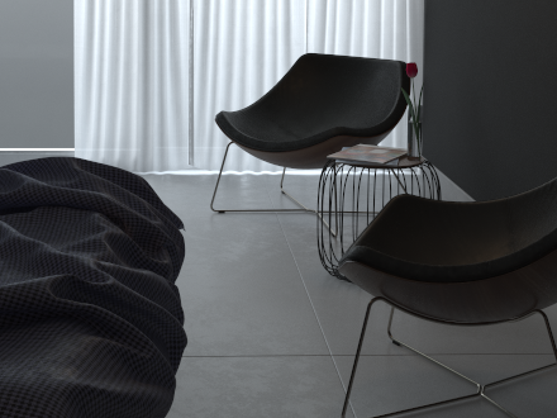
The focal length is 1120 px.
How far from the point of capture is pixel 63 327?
202cm

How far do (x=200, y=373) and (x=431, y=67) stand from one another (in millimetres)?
2959

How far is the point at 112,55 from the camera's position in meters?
5.76

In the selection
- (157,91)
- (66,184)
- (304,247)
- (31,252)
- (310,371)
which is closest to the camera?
(31,252)

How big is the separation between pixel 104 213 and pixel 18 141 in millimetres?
3508

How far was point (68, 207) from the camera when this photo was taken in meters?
2.67

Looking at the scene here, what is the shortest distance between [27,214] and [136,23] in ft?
10.9

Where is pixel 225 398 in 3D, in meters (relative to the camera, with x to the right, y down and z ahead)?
(-0.14, 0.50, 3.09)

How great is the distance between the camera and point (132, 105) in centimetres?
585

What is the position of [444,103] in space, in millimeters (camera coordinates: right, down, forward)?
(815, -519, 5506)

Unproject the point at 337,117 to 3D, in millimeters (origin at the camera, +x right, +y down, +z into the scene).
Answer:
(277, -432, 5276)

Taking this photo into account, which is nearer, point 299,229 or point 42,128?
point 299,229

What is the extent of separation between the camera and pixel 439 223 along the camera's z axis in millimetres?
3388

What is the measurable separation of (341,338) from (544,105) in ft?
3.89

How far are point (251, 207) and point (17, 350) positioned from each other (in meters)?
3.35

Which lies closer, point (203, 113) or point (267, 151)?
point (267, 151)

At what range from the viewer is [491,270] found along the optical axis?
8.84 ft

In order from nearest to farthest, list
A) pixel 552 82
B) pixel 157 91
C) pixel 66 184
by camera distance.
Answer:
pixel 66 184, pixel 552 82, pixel 157 91

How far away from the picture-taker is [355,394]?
3.14m

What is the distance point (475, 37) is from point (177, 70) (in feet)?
5.45

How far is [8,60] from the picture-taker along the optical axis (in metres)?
5.85

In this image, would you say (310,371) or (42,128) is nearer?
(310,371)

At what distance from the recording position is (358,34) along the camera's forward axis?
5.86 metres
